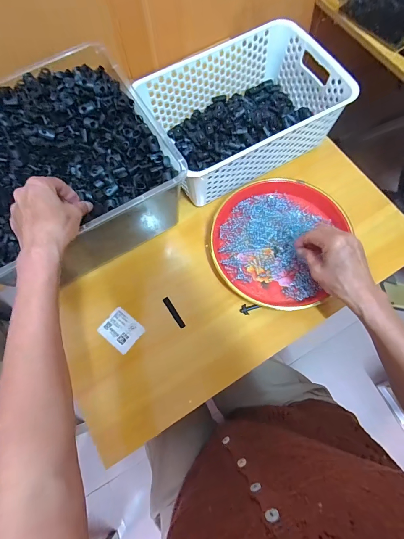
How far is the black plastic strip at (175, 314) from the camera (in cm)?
46.0
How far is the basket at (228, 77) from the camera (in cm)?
50.4
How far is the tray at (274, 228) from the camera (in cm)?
48.1
